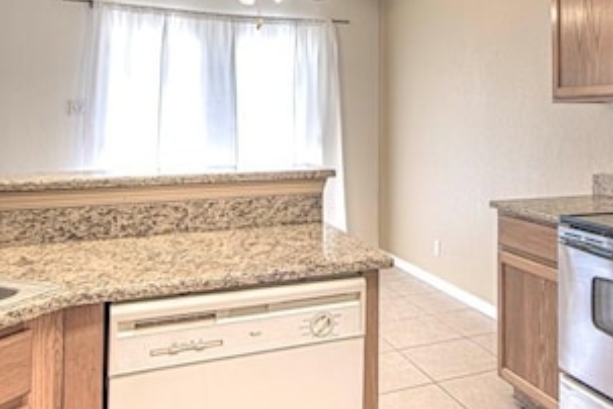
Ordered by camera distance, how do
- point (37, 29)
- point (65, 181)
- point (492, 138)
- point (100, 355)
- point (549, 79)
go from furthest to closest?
1. point (37, 29)
2. point (492, 138)
3. point (549, 79)
4. point (65, 181)
5. point (100, 355)

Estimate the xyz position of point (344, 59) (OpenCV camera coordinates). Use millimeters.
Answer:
(374, -1349, 5517)

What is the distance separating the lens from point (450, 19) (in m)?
4.41

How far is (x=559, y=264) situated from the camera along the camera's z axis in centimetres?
227

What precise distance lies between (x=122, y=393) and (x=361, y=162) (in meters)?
4.36

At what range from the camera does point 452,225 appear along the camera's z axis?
15.0 feet

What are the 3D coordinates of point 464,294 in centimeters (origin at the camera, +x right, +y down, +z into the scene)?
(118, 66, 441)

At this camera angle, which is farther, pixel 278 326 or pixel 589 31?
pixel 589 31

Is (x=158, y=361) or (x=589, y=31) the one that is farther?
(x=589, y=31)

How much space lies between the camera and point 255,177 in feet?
7.17

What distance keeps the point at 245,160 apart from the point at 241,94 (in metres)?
0.57

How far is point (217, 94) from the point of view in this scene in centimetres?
515

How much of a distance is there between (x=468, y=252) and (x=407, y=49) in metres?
1.90

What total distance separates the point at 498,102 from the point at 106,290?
120 inches

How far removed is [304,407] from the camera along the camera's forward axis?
66.1 inches

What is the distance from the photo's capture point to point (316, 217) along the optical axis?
7.48 feet

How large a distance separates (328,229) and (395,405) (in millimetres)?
1195

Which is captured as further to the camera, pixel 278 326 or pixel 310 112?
pixel 310 112

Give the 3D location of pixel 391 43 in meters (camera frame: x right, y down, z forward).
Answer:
(0.80, -1.49, 5.43)

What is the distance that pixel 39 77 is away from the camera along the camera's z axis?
193 inches

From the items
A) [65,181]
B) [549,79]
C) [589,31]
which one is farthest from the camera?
[549,79]

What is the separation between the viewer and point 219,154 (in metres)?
5.22

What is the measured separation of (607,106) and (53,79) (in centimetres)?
403
